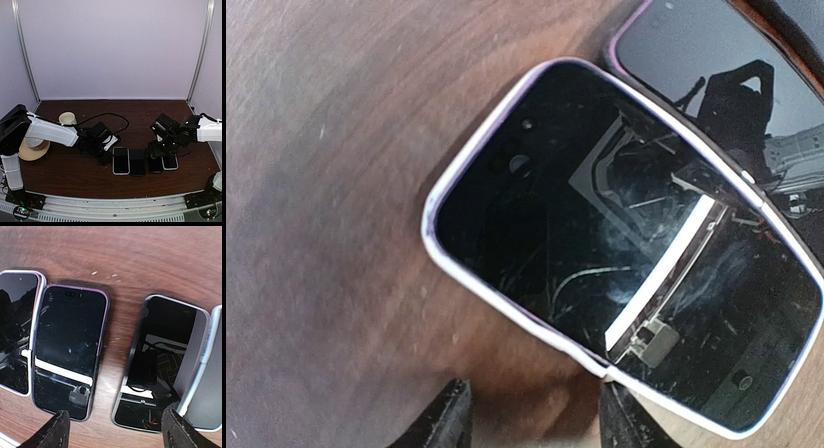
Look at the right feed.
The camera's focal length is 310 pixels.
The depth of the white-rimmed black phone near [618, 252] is nine centimetres.
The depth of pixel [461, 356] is ten centimetres.
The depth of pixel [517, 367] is ten centimetres.
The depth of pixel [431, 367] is nine centimetres.
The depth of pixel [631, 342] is nine centimetres.
